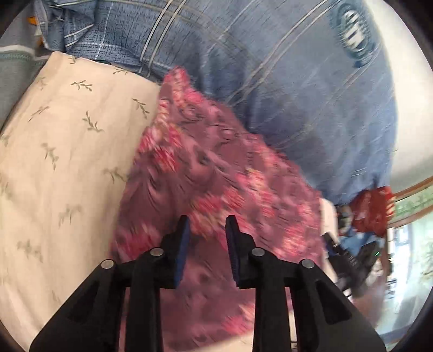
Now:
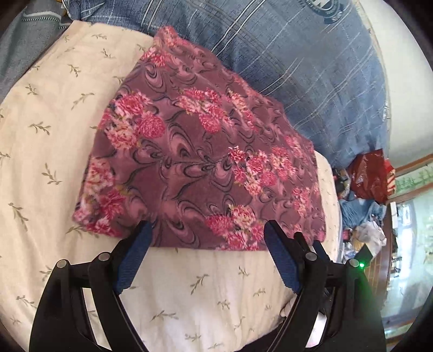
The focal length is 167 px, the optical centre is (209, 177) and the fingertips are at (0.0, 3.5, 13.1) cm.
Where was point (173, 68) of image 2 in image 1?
[186, 161]
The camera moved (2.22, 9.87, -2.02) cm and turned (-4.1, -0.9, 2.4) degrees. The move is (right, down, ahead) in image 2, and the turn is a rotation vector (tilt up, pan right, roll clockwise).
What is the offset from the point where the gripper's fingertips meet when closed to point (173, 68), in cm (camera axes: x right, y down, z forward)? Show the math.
Match in image 1: (186, 161)
Lens distortion: too large to triangulate
Depth by eye: about 15.0 cm
Right of the camera: about -3.8 cm
Down from the camera: about -11.9 cm
From the fingertips = (right, down, depth) - fingertips = (-3.8, -11.9, 15.0) - (0.0, 3.5, 13.1) = (-3.8, -15.4, 1.9) cm
Would closing now pinch that exact spot? no
